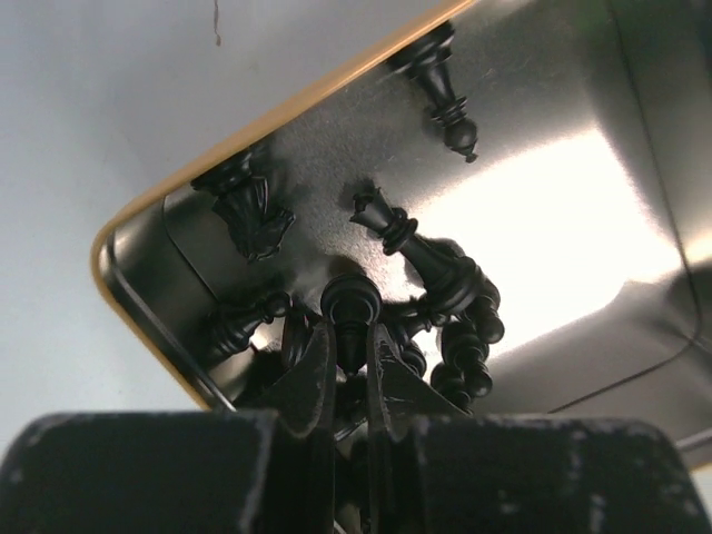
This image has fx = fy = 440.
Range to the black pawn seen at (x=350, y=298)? 16.8 centimetres
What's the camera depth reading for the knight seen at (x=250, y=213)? 15.2 centimetres
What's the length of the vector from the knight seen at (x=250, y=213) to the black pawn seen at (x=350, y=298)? 4.9 centimetres
